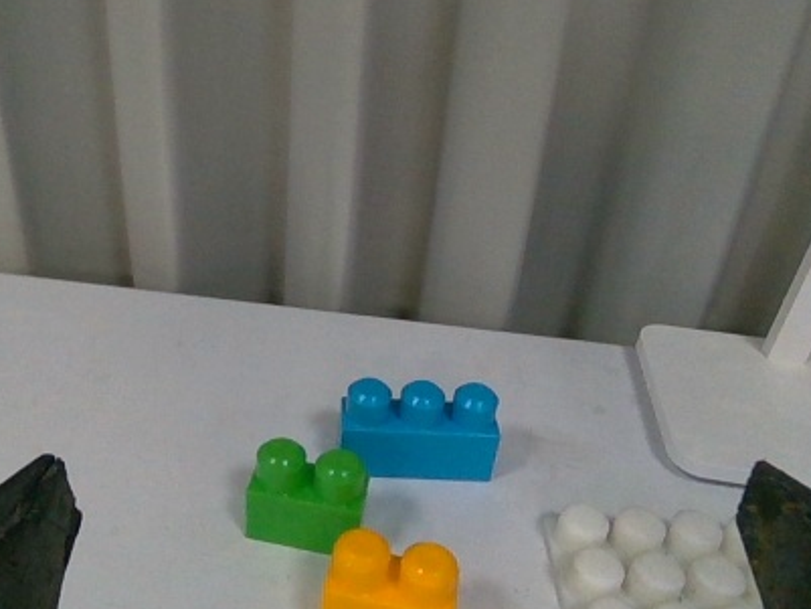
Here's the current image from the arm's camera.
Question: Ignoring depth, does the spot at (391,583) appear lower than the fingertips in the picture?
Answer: Yes.

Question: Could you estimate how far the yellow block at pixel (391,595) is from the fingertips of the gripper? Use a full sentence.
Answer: The separation between the fingertips and the yellow block at pixel (391,595) measures 30.5 cm.

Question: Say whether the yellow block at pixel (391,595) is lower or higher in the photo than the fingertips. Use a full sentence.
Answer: The yellow block at pixel (391,595) is lower in the photo.

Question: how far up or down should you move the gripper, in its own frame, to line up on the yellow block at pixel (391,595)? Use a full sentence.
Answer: The up/down offset of the yellow block at pixel (391,595) from the tool axis, in gripper coordinates, is 23.5 cm down.

